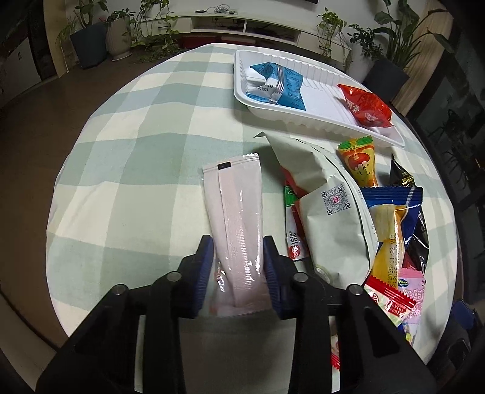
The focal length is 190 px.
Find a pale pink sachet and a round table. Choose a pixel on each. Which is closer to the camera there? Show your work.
Pale pink sachet: at (239, 218), depth ≈ 13.7 cm
Round table: at (127, 145), depth ≈ 16.3 cm
Depths: 13.7 < 16.3
Closer to the camera: pale pink sachet
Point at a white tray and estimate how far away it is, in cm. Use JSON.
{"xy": [318, 121], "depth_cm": 19.3}
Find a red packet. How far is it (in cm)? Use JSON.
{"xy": [367, 106], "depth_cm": 22.5}
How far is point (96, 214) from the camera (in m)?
0.13
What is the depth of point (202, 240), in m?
0.12
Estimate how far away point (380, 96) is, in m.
1.41
